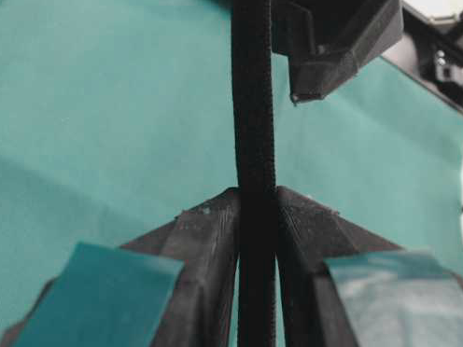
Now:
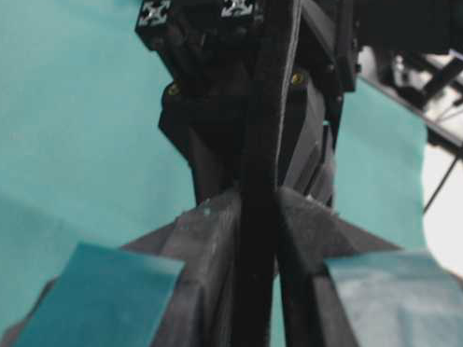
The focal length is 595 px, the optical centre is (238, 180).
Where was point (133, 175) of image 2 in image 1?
[176, 164]
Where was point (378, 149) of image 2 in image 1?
[418, 146]
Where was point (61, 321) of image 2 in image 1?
on the gripper
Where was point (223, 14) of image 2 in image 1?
moved
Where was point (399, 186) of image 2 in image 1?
[438, 183]
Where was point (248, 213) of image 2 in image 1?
moved
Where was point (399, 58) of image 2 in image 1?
[441, 52]
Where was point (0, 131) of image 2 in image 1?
[49, 116]
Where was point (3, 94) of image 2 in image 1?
[52, 79]
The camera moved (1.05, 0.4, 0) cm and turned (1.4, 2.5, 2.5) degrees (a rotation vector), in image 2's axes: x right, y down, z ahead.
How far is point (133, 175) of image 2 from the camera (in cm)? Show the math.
Same point in image 1: (176, 164)
Lens distortion: small
Corrected for the turn = (176, 164) rotated by (-1.4, -2.5, -2.5) degrees = (149, 182)
Disparity in x = 149 - 133 = 16 px
Pixels from centre = 149 - 238 = -89 px
Depth = (focal length × move right - pixels from centre × move ahead) / disparity = (595 × 1.05 - (-89) × 0) / 16 = (624.75 - 0) / 16 = 624.75 / 16 = 39.0 cm
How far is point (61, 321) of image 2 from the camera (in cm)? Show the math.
Same point in image 1: it moves with the camera, so can't triangulate
Depth ≈ 7.3 cm
